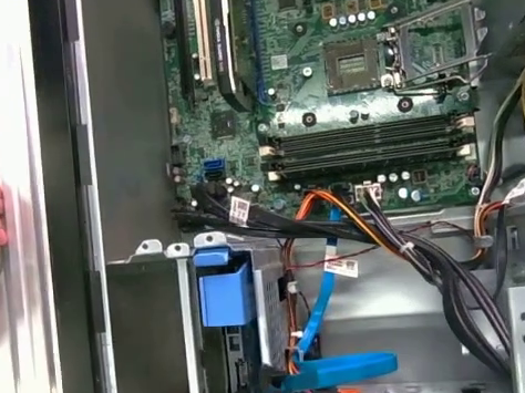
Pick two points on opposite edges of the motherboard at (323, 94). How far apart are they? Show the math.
Real size ≈ 24.8 cm
Opposite edges: (170, 94), (475, 94)
Apparent size = 475 − 170 = 305 px
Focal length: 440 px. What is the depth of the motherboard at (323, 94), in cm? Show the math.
Depth = focal length × real size ÷ apparent size = 440 × 24.8 ÷ 305 = 35.8 cm
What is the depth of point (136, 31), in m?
0.322
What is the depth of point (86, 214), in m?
0.226
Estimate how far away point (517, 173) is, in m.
0.328
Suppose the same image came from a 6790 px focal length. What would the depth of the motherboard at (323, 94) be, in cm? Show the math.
Depth = focal length × real size ÷ apparent size = 6790 × 24.8 ÷ 305 = 552.1 cm
